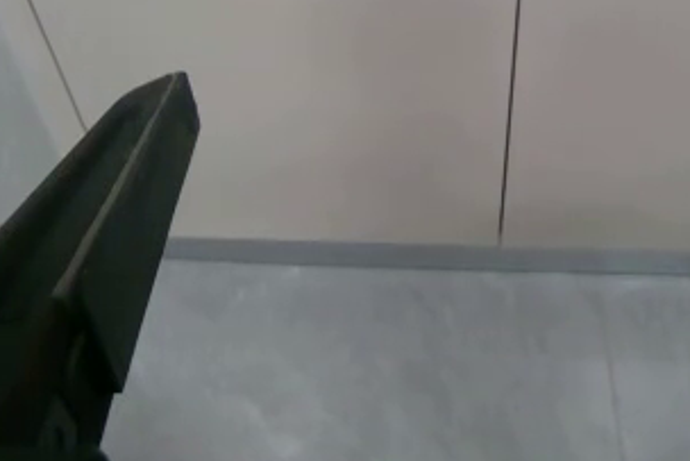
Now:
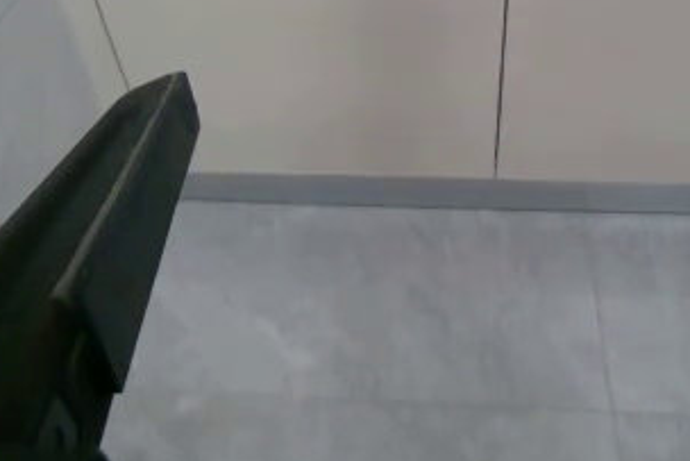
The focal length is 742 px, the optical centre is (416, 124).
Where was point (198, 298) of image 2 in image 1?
[175, 373]
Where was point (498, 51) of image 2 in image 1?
[503, 115]
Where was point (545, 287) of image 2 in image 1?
[555, 360]
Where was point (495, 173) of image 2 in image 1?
[500, 241]
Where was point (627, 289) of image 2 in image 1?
[644, 363]
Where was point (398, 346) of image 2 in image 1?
[394, 430]
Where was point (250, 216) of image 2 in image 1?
[234, 277]
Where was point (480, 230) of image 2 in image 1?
[482, 293]
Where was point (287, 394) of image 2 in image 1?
out of view
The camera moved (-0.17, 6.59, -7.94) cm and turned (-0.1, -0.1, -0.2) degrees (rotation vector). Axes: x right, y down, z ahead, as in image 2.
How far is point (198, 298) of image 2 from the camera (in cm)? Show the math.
Match in image 1: (175, 373)
Lens distortion: small
With the camera's turn undone = (175, 373) rotated by (0.1, 0.1, 0.2) degrees = (176, 371)
Shift in y = 371 - 298 = 73 px
Pixels from centre = 371 - 124 = 247 px
Depth = (focal length · move down - pixels from centre · move ahead) / shift = (742 · 6.59 - 247 · (-7.94)) / 73 = (4889.78 - (-1961.18)) / 73 = 6850.96 / 73 = 93.8 cm
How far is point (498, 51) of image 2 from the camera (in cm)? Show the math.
Match in image 1: (503, 115)
Lens distortion: small
With the camera's turn undone = (503, 115) rotated by (0.1, 0.1, 0.2) degrees = (504, 114)
Shift in y = 114 - 51 = 63 px
Pixels from centre = 114 - 124 = -10 px
Depth = (focal length · move down - pixels from centre · move ahead) / shift = (742 · 6.59 - (-10) · (-7.94)) / 63 = (4889.78 - 79.4) / 63 = 4810.38 / 63 = 76.4 cm
